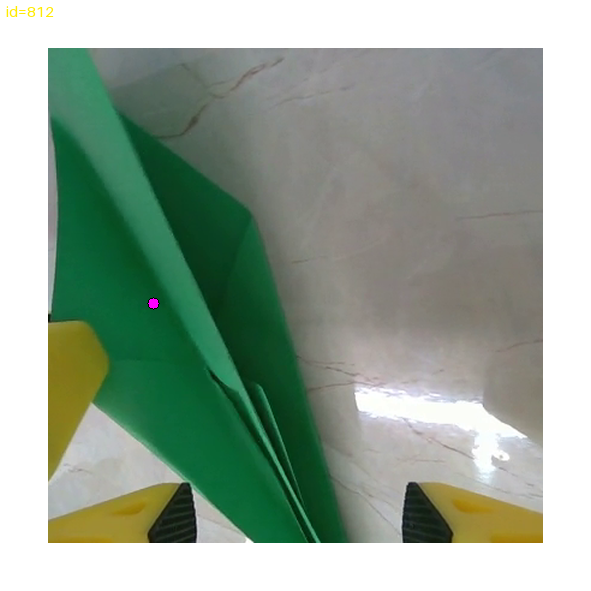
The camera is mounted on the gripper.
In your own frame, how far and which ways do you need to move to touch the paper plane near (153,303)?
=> 42 millimeters to the left, 19 millimeters up, 57 millimeters forward.
